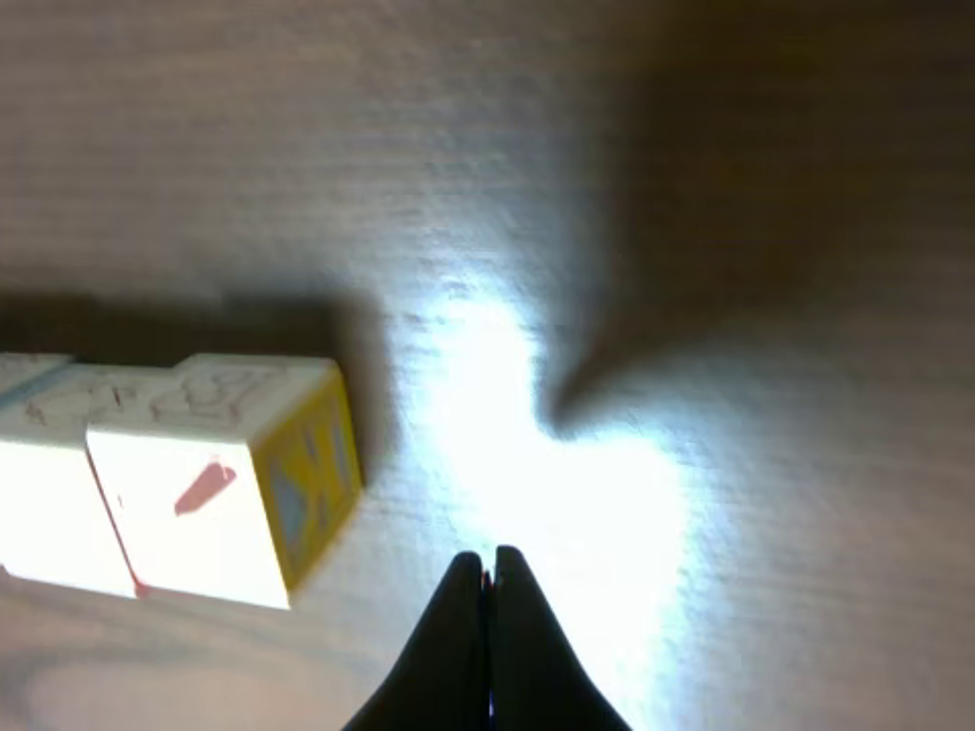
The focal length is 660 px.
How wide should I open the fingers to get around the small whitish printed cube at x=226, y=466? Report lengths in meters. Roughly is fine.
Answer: 0.04 m
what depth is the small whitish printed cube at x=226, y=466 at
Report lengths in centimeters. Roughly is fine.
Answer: 10 cm
